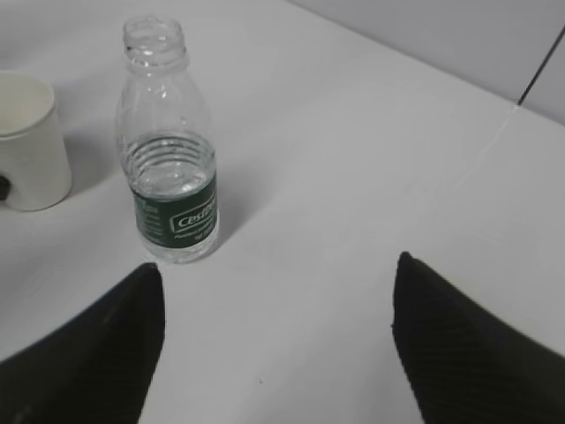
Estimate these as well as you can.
To line the gripper up with the bottle in its own frame, it must move 1.0 centimetres up.
The horizontal offset in the image from the tool tip to the cup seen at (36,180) is 17.5 centimetres to the left.
Counting only the direction the gripper points, the bottle is ahead of the jaw tips by 13.7 centimetres.
The along-axis distance from the fingertips to the cup works out to 20.1 centimetres.
Relative to my fingers, the bottle is on my left.
